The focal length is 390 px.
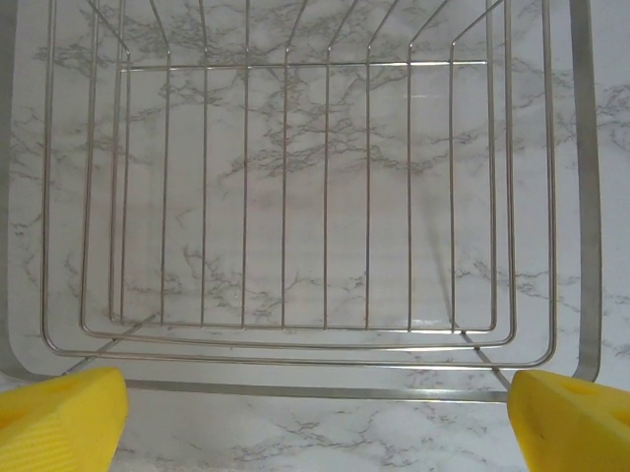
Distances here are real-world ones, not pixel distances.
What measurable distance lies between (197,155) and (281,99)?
8.2 cm

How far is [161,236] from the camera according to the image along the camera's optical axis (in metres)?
0.313

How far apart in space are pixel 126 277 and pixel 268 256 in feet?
0.387

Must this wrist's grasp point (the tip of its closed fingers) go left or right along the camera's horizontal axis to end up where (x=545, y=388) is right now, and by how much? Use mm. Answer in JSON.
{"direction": "right", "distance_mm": 47}

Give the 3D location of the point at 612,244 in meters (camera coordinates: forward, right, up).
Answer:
(0.291, 0.226, -0.004)

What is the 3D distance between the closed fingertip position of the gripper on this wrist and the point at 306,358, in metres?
0.216

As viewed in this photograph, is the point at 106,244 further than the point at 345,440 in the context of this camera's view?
Yes

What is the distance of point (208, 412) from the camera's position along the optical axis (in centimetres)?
30.3

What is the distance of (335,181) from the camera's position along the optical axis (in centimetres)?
30.7

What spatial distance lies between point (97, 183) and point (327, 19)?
9.16 inches

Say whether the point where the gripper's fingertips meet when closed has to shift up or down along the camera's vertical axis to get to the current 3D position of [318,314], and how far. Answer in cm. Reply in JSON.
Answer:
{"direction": "down", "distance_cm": 2.3}

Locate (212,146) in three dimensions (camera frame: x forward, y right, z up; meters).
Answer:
(0.315, -0.084, 0.076)

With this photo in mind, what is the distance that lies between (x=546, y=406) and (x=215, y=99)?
309 mm

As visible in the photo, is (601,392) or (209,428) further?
(209,428)

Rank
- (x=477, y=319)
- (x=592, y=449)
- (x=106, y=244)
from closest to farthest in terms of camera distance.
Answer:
(x=592, y=449)
(x=477, y=319)
(x=106, y=244)

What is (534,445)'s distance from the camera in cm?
8.4

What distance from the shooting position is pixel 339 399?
29.9cm

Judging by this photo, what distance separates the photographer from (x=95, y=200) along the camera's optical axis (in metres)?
0.319

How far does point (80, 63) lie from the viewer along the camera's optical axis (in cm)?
32.6

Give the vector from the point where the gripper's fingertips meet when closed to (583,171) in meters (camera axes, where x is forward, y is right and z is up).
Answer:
(0.104, 0.137, 0.071)

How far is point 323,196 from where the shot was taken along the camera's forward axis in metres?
0.307

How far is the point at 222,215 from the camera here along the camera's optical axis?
311mm

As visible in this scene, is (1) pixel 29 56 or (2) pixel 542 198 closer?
(2) pixel 542 198

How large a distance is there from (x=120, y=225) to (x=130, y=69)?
0.131 metres

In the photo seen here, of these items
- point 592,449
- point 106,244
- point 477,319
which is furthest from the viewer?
point 106,244

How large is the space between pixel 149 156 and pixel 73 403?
0.277 m

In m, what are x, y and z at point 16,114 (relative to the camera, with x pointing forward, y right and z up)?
(0.326, -0.254, 0.106)
